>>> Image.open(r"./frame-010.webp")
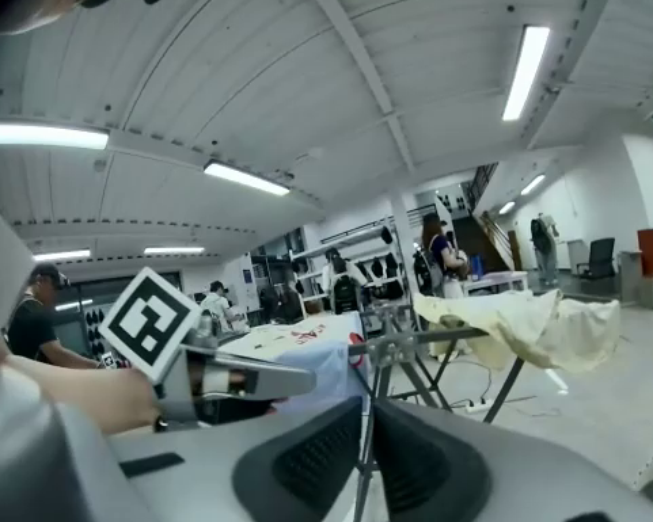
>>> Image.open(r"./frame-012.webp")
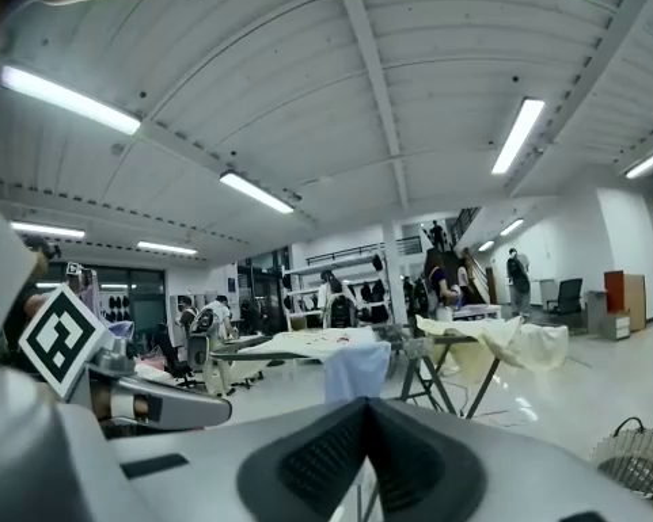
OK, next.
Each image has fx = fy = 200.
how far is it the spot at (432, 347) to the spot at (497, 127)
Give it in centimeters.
Looks like 281 centimeters.

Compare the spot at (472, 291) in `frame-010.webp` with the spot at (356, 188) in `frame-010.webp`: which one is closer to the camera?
The spot at (472, 291) in `frame-010.webp` is nearer the lens.

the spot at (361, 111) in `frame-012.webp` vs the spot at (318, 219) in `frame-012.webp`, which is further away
The spot at (318, 219) in `frame-012.webp` is further.

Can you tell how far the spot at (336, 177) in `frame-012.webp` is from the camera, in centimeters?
Close to 301 centimeters.

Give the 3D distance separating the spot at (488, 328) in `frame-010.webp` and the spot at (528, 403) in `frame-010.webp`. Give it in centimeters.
132 centimeters or so.

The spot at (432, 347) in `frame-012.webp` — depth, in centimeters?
Depth: 49 centimeters.

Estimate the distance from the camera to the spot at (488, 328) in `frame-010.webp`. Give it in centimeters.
28 centimeters or so.

